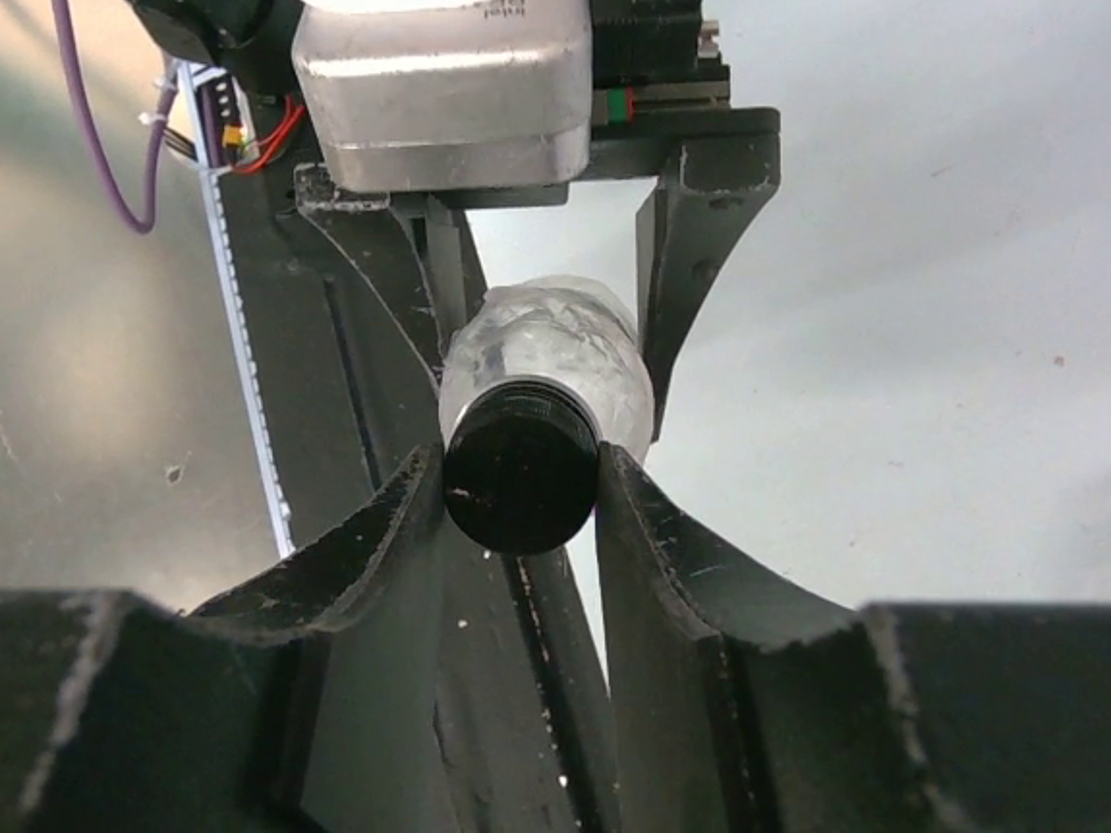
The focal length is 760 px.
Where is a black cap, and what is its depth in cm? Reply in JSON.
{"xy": [522, 451], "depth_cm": 13.9}
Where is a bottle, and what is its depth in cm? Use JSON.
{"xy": [543, 373], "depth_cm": 17.2}
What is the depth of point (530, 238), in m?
0.421
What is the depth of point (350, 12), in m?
0.103
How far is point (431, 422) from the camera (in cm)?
41.9
